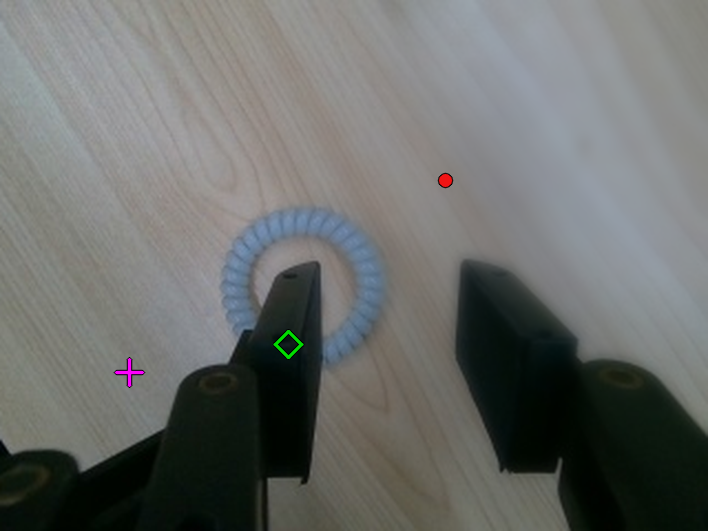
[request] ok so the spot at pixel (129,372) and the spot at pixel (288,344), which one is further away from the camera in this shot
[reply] The spot at pixel (129,372).
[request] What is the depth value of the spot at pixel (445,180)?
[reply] 0.157 m.
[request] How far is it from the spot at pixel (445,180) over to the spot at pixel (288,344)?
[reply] 0.101 m.
